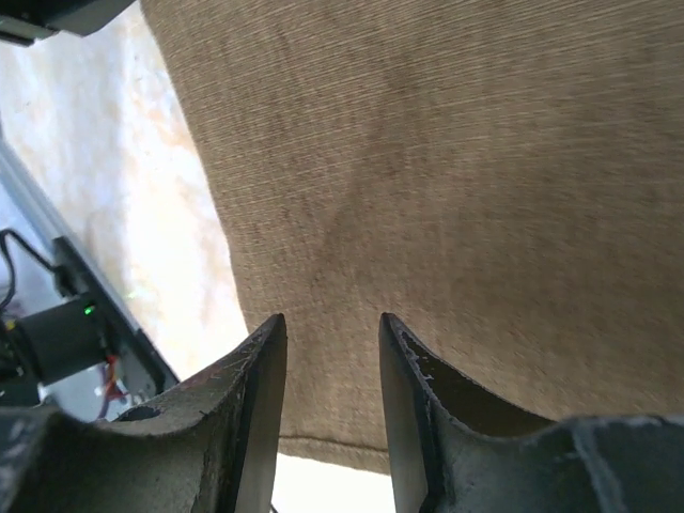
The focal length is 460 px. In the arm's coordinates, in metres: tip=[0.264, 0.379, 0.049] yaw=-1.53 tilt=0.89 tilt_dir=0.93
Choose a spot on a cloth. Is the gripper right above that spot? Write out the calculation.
Cloth: pixel (500, 168)
Going straight down, the gripper lands at: (390, 295)
Error right in the picture ≈ 0.037 m
Error up in the picture ≈ 0.052 m
Picture right, in the arm's axes = (cos(yaw), sin(yaw)) = (cos(-1.53), sin(-1.53)) = (0.041, -0.999)
Picture up, in the arm's axes = (-sin(yaw), cos(yaw)) = (0.999, 0.041)
Move = error right × picture right + error up × picture up = 0.037 × (0.041, -0.999) + 0.052 × (0.999, 0.041) = (0.053, -0.035) m
Target = tip + move = (0.264, 0.379) + (0.053, -0.035) = (0.317, 0.344) m
Length of the move = √(0.053² + (-0.035)²) = 0.064 m
Lined up (within 0.02 m)? 0.064 ≥ 0.02, so no
